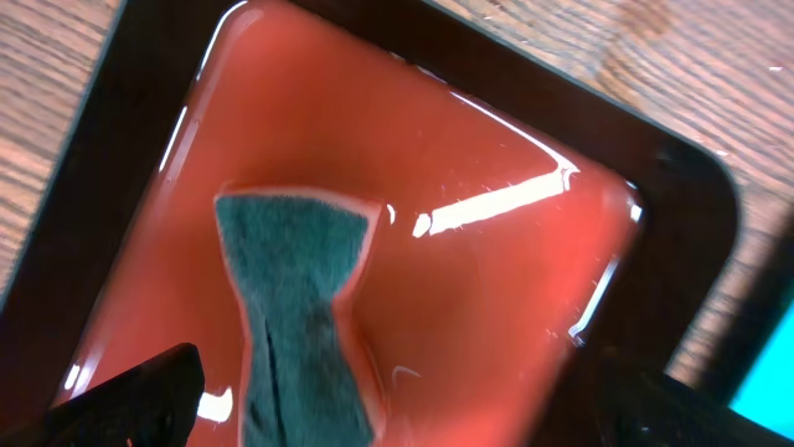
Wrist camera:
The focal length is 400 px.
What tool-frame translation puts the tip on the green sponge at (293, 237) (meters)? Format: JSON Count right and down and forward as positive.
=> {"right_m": -0.031, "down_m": -0.015, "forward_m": 0.037}
